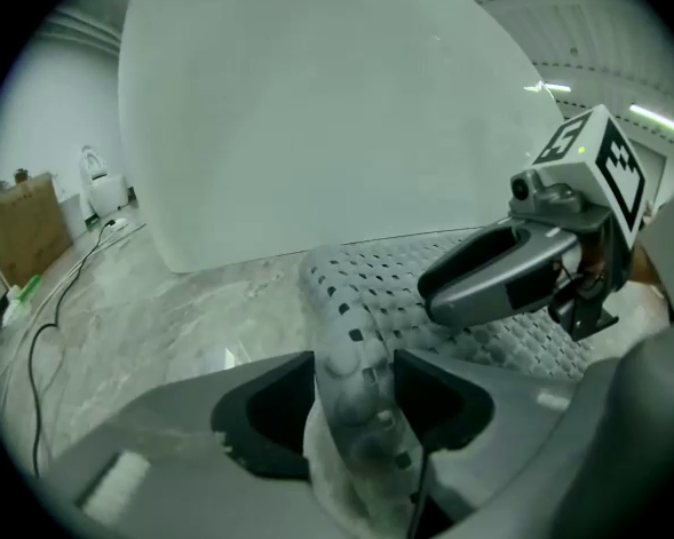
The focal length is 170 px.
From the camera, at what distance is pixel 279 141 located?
0.585 ft

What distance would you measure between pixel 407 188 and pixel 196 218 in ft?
1.110

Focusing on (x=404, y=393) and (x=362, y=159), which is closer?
(x=404, y=393)

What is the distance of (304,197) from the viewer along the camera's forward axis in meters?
0.234

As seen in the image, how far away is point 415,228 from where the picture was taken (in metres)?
0.337

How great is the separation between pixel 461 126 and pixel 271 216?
0.381 metres

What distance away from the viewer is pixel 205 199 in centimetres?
19.0

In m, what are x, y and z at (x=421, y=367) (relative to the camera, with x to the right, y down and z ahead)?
(0.038, 0.046, 0.068)

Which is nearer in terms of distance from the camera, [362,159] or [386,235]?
[362,159]

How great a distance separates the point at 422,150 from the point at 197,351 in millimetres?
414

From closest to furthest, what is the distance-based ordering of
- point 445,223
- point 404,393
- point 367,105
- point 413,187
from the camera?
point 404,393 → point 367,105 → point 413,187 → point 445,223

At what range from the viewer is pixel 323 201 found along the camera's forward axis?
247 millimetres

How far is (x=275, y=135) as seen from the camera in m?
0.172

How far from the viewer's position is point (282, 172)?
20.4 centimetres

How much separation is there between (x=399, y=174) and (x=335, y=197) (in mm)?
118

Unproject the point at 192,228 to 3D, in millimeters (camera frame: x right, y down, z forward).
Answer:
(-205, -56, 204)

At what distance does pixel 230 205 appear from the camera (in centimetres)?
20.6
